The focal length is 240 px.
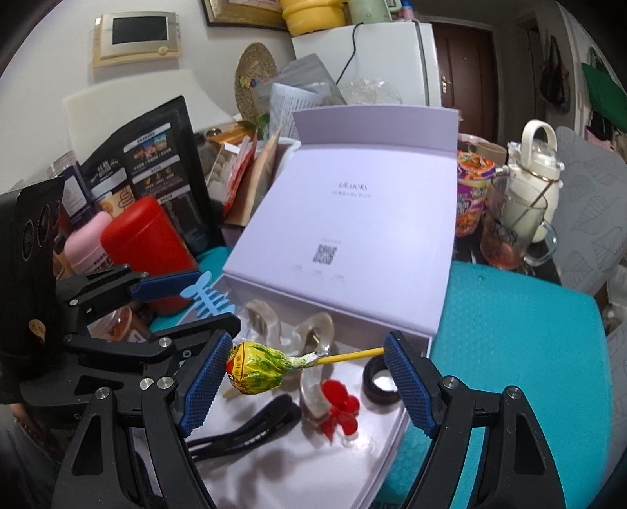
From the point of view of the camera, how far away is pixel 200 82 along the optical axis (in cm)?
44.2

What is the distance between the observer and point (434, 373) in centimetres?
7.6

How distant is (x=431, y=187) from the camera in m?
0.216

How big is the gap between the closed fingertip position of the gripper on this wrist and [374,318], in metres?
0.071

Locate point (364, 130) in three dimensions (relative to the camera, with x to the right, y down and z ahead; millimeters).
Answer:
(73, -176, 270)

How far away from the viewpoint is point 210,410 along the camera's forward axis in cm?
19.5

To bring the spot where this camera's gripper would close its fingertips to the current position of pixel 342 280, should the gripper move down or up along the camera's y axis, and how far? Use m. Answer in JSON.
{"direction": "up", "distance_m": 0.025}

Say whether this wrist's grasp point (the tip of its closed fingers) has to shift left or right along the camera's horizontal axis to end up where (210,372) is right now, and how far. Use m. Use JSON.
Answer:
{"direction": "left", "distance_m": 0.040}

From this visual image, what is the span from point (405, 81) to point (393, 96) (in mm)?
266

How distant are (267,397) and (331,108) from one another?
0.343 metres

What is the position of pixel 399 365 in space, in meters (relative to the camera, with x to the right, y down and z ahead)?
(0.039, 0.042, 0.092)

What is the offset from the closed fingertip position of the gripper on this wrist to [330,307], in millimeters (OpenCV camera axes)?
(18, -3, 68)

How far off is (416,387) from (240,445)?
0.527 ft

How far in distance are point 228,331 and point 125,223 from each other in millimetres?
211

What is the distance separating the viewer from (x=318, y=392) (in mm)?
151

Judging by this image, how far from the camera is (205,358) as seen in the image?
86mm

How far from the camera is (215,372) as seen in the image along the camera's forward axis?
8.9 centimetres

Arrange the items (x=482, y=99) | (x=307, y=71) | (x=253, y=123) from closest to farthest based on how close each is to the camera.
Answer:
(x=307, y=71), (x=253, y=123), (x=482, y=99)

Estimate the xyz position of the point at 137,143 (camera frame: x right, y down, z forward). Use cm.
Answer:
(-25.1, -18.3, 25.6)

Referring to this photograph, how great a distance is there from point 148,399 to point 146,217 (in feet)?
0.824

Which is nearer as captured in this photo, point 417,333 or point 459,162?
point 417,333

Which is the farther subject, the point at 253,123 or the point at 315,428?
the point at 253,123

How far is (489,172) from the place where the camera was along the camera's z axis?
24.4cm

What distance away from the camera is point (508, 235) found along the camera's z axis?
0.221 metres

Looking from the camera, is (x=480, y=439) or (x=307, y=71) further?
(x=307, y=71)

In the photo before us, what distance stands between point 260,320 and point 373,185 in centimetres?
18.1

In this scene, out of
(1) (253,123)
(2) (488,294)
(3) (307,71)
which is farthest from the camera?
(1) (253,123)
